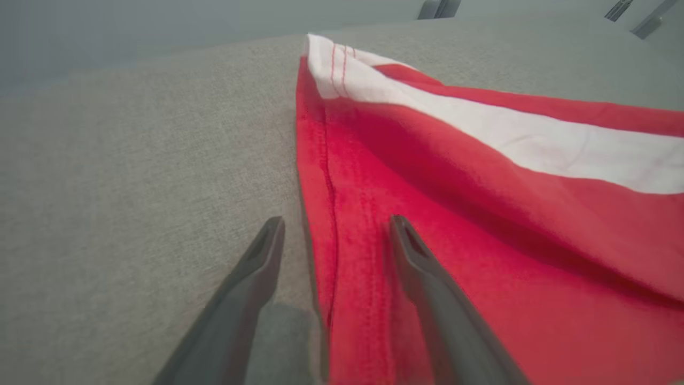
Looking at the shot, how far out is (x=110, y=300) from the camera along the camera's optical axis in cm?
9.4

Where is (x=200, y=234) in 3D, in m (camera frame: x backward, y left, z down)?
(-0.113, 0.062, 0.013)

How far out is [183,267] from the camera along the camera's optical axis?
0.106m

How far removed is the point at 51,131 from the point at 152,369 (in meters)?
0.126

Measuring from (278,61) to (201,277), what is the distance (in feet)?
0.496

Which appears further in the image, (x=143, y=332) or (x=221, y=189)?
(x=221, y=189)

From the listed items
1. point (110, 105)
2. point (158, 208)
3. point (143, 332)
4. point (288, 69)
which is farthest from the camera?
point (288, 69)

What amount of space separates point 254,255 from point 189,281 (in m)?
0.043

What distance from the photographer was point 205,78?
160 millimetres

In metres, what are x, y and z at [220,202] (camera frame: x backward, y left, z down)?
(-0.122, 0.057, 0.000)

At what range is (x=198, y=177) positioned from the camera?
0.126m

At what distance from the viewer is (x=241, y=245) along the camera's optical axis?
113mm

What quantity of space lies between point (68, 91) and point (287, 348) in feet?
0.585

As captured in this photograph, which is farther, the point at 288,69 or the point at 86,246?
the point at 288,69

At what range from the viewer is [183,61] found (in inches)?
6.36

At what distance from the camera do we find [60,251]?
9.8 centimetres

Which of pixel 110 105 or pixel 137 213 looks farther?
pixel 110 105

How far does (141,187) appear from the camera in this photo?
0.385ft

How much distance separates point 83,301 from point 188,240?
4.1 centimetres

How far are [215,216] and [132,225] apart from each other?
1.30 inches

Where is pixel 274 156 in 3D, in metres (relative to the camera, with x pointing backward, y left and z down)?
(-0.142, 0.036, -0.026)

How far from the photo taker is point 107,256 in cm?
10.1

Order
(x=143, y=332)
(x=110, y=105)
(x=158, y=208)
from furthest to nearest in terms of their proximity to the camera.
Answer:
(x=110, y=105) > (x=158, y=208) > (x=143, y=332)
